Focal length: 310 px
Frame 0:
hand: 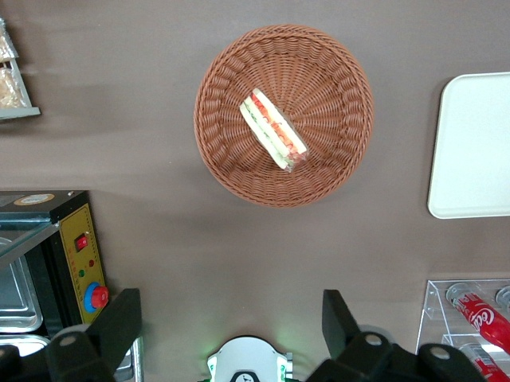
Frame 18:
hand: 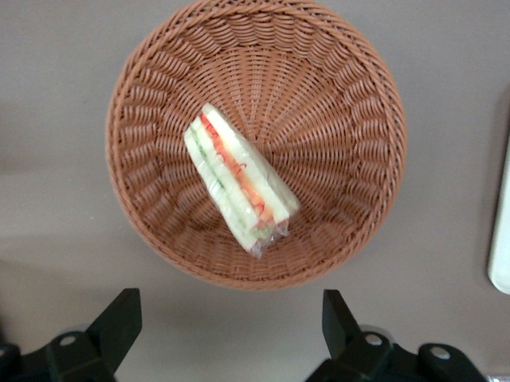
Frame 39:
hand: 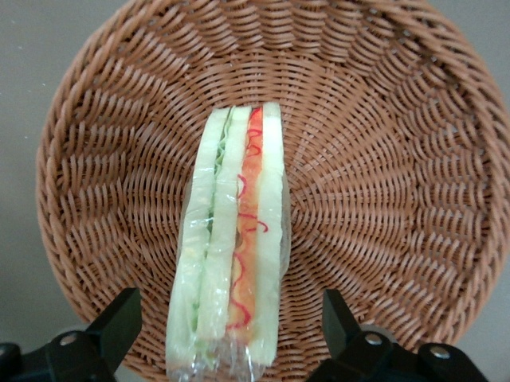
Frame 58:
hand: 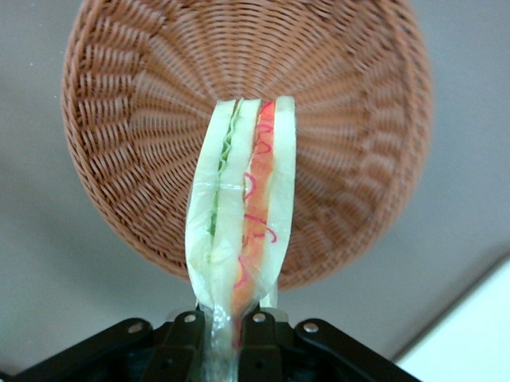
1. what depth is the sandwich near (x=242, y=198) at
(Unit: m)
Along the camera's viewing axis, the sandwich near (x=242, y=198) is 0.149 meters out.
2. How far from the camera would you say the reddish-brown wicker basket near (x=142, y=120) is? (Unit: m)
The camera is separated from the reddish-brown wicker basket near (x=142, y=120) by 0.294 meters.
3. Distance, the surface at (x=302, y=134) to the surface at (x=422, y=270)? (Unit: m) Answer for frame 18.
The direct distance between the surface at (x=302, y=134) and the surface at (x=422, y=270) works out to 0.238 meters.
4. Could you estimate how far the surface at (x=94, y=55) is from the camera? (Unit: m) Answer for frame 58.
Measured from the camera, the surface at (x=94, y=55) is 0.251 meters away.
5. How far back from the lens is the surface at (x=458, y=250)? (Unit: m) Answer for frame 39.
The surface at (x=458, y=250) sits 0.202 meters from the camera.
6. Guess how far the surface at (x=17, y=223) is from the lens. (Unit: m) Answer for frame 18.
From the lens, the surface at (x=17, y=223) is about 0.390 meters away.
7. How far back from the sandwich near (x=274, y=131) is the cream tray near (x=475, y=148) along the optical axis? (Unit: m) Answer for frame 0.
Measured from the camera, the cream tray near (x=475, y=148) sits behind the sandwich near (x=274, y=131) by 0.091 meters.
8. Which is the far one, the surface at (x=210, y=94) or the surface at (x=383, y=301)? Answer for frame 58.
Comparing how far the surface at (x=210, y=94) and the surface at (x=383, y=301) are from the camera, the farther is the surface at (x=383, y=301).
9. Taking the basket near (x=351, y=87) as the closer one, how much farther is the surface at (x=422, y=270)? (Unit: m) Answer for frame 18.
Relative to the camera, the surface at (x=422, y=270) is deeper than the basket near (x=351, y=87) by 0.087 meters.
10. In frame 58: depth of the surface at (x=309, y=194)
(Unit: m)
From the look of it, the surface at (x=309, y=194) is 0.295 meters from the camera.
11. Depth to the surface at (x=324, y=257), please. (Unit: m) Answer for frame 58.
The surface at (x=324, y=257) appears at a camera distance of 0.268 meters.
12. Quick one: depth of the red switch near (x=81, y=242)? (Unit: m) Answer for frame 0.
The red switch near (x=81, y=242) lies at roughly 0.580 meters from the camera.
